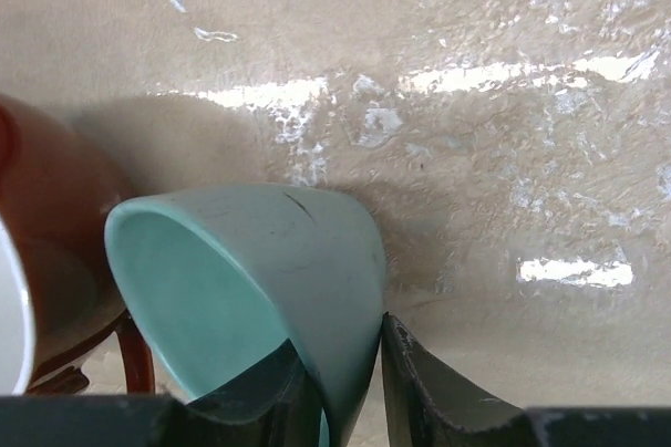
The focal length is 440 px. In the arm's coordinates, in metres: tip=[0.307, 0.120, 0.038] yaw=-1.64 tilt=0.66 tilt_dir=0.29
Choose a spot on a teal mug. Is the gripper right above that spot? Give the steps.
Teal mug: pixel (194, 266)
Spot straight below the gripper: (371, 299)
Error right in the picture: about -0.053 m
Error up in the picture: about 0.019 m
Picture right, in the arm's axes = (cos(yaw), sin(yaw)) = (cos(-1.64), sin(-1.64)) = (-0.069, -0.998)
Picture up, in the arm's axes = (-sin(yaw), cos(yaw)) = (0.998, -0.069)
Move = error right * picture right + error up * picture up = -0.053 * (-0.069, -0.998) + 0.019 * (0.998, -0.069) = (0.023, 0.052) m
Goal = tip + move = (0.307, 0.120) + (0.023, 0.052) = (0.330, 0.172) m
Distance to move = sqrt(0.023^2 + 0.052^2) = 0.057 m
Lined up (within 0.02 m)? 0.057 >= 0.02, so no
